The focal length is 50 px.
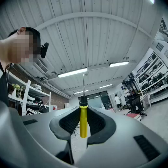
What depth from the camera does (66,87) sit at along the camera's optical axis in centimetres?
380.0

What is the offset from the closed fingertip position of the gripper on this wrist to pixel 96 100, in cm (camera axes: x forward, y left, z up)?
(541.5, -142.7, -183.2)

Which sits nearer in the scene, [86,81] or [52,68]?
[52,68]

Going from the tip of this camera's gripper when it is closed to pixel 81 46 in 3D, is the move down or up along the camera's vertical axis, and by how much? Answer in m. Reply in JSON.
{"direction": "up", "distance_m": 1.274}

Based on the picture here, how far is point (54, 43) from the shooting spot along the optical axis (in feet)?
3.591

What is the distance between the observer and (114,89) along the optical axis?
547.5 cm

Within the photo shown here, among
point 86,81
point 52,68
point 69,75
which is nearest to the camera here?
point 52,68

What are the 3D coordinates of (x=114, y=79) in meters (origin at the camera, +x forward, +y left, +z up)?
(3.986, -2.713, 0.379)

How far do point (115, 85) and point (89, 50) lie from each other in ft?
18.446

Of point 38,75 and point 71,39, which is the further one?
point 38,75

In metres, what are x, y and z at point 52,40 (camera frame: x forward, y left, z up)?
(0.996, 0.904, 1.247)

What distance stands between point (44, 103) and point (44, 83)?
1039mm

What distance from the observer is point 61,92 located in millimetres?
3466

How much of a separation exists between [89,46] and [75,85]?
283.2 centimetres

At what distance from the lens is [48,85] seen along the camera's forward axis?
2.340 m

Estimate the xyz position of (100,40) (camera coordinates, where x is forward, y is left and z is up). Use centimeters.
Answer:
(128.2, -55.4, 142.7)

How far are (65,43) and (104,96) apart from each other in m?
5.992

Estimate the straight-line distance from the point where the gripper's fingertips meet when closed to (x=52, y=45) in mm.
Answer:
1854

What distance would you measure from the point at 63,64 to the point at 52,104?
2462 millimetres

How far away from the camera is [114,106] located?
433.8 centimetres

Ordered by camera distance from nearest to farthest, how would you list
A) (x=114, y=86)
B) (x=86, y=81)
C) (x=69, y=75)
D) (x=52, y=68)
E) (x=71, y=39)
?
(x=71, y=39)
(x=52, y=68)
(x=69, y=75)
(x=86, y=81)
(x=114, y=86)

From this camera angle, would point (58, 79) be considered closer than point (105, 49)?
No

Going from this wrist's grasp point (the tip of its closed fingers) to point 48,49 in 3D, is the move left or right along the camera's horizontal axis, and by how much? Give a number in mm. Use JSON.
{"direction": "left", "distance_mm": 1133}

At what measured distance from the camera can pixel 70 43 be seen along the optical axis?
122.4cm

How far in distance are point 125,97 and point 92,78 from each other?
184.15 inches

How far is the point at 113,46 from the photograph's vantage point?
1.464 metres

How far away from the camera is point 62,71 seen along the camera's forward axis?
7.307 ft
